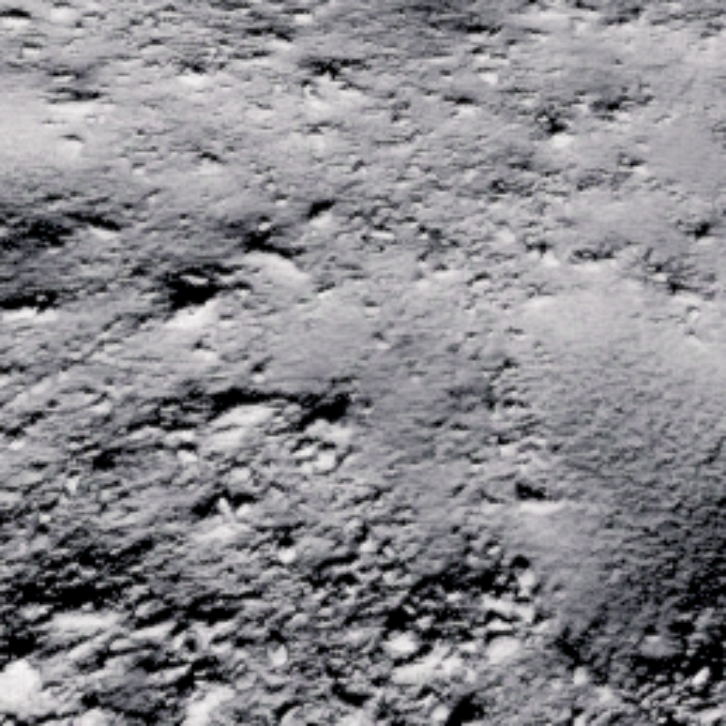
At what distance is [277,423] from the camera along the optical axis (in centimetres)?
218

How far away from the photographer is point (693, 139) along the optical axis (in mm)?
2892

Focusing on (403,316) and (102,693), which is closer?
(102,693)

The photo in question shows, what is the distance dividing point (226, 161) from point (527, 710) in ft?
5.79

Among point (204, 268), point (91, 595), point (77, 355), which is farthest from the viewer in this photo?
point (204, 268)

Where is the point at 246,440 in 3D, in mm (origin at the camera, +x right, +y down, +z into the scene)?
(-239, 153, 2150)

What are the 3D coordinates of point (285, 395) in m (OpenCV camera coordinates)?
(-0.16, 0.06, 2.23)

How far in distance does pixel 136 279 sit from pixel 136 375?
0.32 meters

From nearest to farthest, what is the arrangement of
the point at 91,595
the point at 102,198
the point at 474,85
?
the point at 91,595
the point at 102,198
the point at 474,85

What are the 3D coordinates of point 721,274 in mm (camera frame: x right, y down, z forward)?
(1043, -256, 2472)

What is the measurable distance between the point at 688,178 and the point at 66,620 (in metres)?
2.08

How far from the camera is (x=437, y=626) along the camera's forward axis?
1.87 m

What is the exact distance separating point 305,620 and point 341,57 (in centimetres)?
203

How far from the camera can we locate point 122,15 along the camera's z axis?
3.23 m

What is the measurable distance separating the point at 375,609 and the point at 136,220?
1.30m

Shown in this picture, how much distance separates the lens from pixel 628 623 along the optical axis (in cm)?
185

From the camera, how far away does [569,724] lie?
1.74 metres

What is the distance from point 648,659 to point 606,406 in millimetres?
604

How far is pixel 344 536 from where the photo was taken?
199cm

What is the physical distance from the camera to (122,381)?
88.9 inches

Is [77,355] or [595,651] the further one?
[77,355]

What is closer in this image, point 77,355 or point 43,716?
point 43,716

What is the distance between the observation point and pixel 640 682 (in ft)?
5.84
